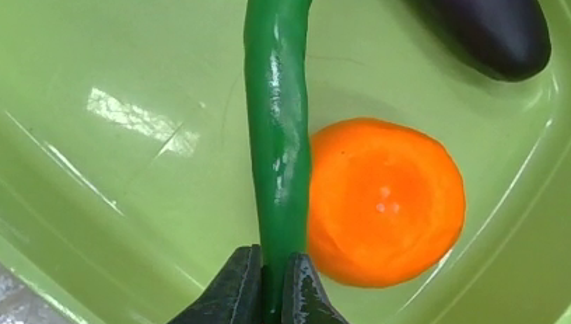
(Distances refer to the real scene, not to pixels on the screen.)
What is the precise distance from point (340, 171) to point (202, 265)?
93mm

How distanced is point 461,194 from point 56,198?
187mm

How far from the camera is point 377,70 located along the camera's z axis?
0.320 meters

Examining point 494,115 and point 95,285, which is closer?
point 95,285

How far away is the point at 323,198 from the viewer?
0.256 meters

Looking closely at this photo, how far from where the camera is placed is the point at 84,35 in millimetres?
304

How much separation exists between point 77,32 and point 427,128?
0.186 metres

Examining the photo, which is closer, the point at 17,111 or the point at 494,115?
the point at 17,111

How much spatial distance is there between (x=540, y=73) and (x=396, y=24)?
8.5cm

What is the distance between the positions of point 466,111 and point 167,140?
15.9cm

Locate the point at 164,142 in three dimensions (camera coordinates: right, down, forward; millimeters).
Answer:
(-61, -10, 305)

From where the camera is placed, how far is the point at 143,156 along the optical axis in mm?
304

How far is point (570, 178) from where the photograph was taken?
0.988 feet

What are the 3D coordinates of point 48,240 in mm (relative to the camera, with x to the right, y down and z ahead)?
(-96, 32, 248)

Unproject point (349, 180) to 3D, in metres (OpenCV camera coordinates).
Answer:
(0.027, 0.008, 0.257)

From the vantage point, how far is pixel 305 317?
9.8cm

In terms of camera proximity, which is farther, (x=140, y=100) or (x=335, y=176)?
(x=140, y=100)

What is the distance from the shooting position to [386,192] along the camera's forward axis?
0.851 feet

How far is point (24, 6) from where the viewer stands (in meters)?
0.301

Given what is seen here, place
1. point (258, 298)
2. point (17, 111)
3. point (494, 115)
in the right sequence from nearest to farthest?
point (258, 298) < point (17, 111) < point (494, 115)

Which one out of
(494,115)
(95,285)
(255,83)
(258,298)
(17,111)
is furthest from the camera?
(494,115)

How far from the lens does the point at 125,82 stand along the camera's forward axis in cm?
30.5

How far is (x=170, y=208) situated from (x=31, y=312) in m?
0.083
